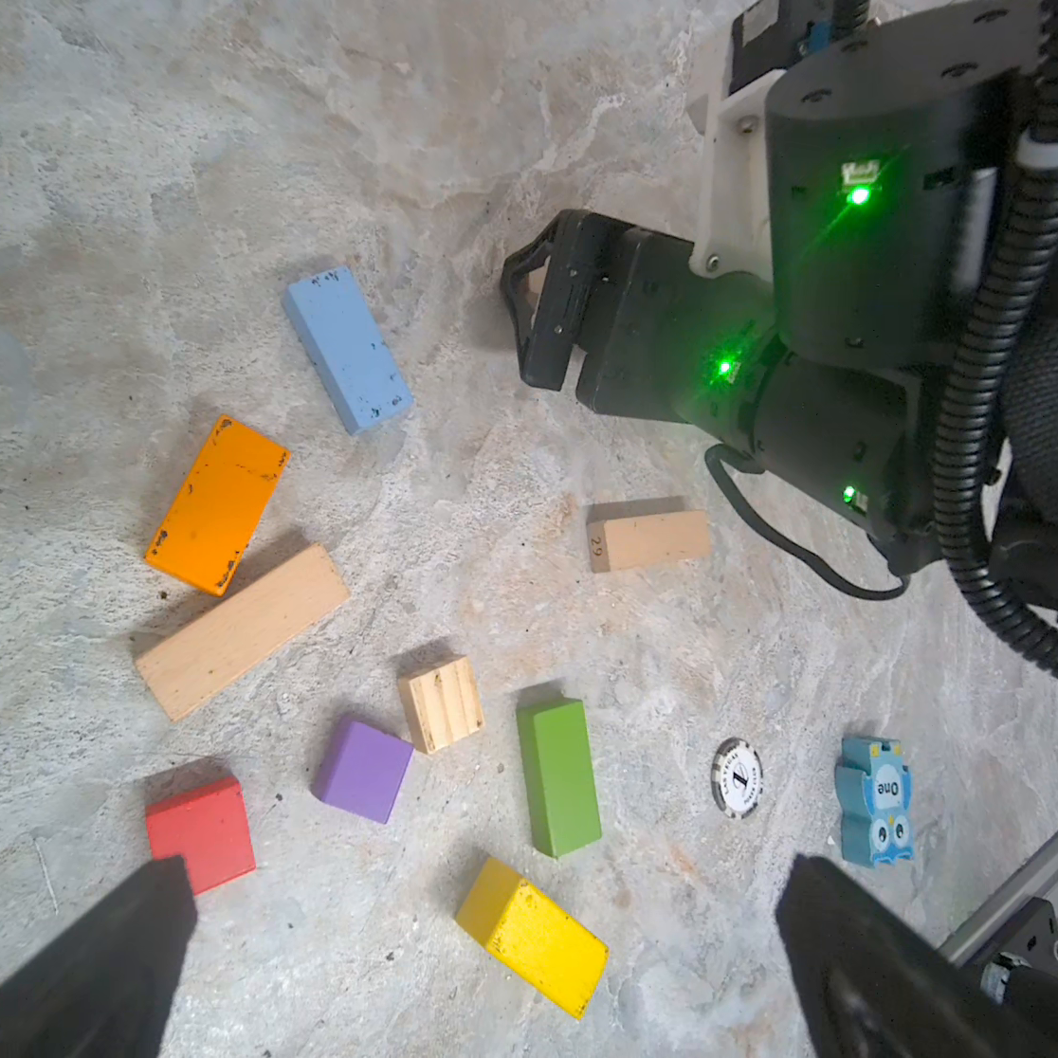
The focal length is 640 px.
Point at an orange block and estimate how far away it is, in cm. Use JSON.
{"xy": [230, 483], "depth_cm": 23.8}
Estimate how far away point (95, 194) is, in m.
0.24
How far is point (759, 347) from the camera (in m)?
0.21
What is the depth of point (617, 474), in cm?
34.8
